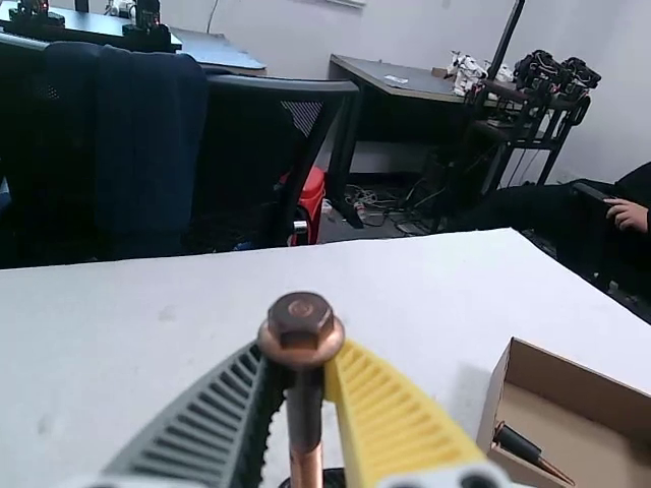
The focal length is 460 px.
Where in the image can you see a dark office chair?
(244, 153)

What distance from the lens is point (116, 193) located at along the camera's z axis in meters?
0.579

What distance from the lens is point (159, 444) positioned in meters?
0.086

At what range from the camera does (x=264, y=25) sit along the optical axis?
2.113m

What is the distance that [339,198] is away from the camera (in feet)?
8.052

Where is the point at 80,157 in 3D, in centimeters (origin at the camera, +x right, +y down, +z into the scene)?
(-30.7, -11.2, 57.5)

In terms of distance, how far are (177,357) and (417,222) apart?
6.903 feet

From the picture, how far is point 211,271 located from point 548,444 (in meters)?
0.415

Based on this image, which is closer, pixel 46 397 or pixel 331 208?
pixel 46 397

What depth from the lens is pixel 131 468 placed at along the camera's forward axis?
0.079 metres

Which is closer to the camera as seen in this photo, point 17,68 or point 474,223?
point 17,68

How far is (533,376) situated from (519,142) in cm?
164.3

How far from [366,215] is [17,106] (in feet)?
6.409

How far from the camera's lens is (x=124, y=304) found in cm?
49.3

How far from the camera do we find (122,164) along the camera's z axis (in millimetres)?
561

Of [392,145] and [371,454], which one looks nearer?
[371,454]

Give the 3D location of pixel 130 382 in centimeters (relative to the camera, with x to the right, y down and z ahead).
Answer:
(-17.5, 12.1, 41.0)

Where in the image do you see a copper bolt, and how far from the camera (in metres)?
[302, 331], 0.110 metres

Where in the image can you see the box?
[610,390]

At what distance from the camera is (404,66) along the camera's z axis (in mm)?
2485
